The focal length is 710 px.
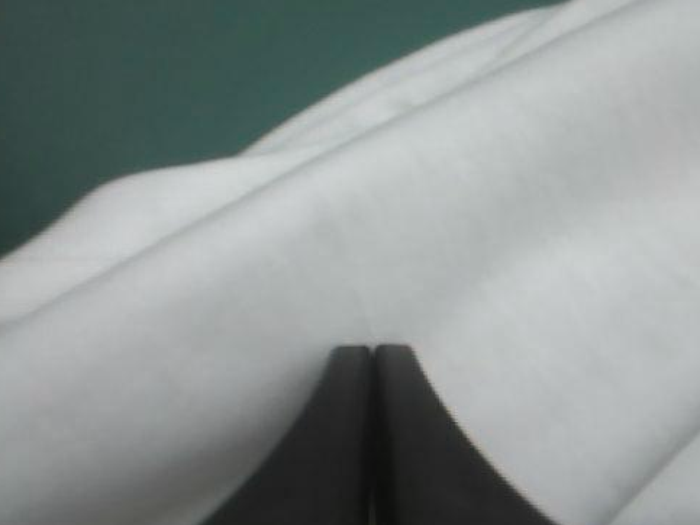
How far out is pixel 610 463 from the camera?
13.7cm

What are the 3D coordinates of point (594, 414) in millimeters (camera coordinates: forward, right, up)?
(136, 46, -28)

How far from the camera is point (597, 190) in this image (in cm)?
13.8

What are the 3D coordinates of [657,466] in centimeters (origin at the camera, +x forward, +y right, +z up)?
(14.3, 6.0, -4.0)

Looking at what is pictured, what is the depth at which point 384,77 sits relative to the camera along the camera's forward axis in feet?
0.510

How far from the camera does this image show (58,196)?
0.455ft

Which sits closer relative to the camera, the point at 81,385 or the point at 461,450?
the point at 461,450

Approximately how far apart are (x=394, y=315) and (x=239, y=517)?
6.2 cm

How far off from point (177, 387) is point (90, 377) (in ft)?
0.044

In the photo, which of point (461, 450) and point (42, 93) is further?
point (42, 93)

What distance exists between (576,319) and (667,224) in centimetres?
2.8

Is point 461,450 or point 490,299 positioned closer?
point 461,450

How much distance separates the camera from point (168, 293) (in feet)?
0.392

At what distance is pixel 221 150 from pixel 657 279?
0.091 metres

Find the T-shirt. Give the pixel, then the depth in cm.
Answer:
[565,186], 13.6 cm

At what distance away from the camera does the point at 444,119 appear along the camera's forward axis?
0.438ft

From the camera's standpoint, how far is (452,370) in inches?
5.25

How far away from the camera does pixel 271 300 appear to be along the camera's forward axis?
123 mm
